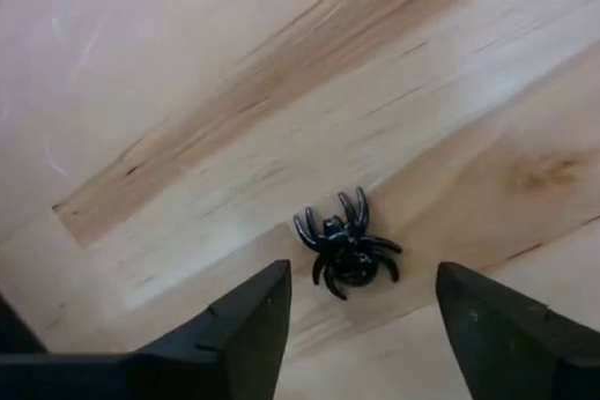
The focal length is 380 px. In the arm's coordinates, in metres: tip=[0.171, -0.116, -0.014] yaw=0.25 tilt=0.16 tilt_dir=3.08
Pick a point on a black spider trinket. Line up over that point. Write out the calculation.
Black spider trinket: pixel (347, 242)
Spot straight below the gripper: (367, 276)
Offset right in the image ≈ -0.006 m
Offset up in the image ≈ 0.011 m
Image right, in the arm's axes = (cos(yaw), sin(yaw)) = (cos(0.25), sin(0.25)) = (0.969, 0.247)
Image up, in the arm's axes = (-sin(yaw), cos(yaw)) = (-0.247, 0.969)
Move = offset right · image right + offset up · image up = -0.006 · (0.969, 0.247) + 0.011 · (-0.247, 0.969) = (-0.009, 0.009) m
Goal = tip + move = (0.171, -0.116) + (-0.009, 0.009) = (0.162, -0.107) m
Distance to move = √((-0.009)² + 0.009²) = 0.013 m
Already lined up (within 0.02 m)? 0.013 < 0.02, so yes
